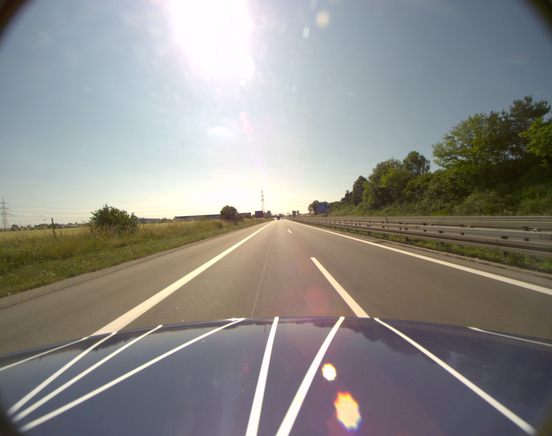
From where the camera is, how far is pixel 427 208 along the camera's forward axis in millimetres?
31560

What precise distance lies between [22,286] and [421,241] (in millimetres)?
13601

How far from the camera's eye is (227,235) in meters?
19.1

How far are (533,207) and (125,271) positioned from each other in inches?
1232

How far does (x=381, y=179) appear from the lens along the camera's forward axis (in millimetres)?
46576

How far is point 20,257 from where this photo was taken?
267 inches

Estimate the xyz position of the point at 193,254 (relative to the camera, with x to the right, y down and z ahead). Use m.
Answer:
(-4.04, 1.66, 9.40)

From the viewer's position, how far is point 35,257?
6938 millimetres

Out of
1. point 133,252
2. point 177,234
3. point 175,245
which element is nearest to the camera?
point 133,252

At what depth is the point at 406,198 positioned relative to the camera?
39.4m

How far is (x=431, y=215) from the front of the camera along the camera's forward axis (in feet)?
99.5

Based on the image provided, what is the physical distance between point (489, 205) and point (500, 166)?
186 inches

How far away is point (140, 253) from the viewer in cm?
1048

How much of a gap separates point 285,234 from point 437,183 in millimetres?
29649

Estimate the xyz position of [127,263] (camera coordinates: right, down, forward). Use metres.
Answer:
(-6.36, 1.85, 8.25)

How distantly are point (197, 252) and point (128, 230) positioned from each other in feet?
21.9

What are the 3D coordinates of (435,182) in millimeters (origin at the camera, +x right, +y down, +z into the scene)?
(26592, -6383, 32511)

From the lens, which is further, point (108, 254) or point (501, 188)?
point (501, 188)

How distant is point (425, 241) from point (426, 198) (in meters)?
32.9

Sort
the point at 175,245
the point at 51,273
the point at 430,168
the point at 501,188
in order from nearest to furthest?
the point at 51,273 < the point at 175,245 < the point at 501,188 < the point at 430,168

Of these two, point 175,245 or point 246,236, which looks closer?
point 175,245

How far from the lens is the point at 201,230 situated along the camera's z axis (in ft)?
71.2

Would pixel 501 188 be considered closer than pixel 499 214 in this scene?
No
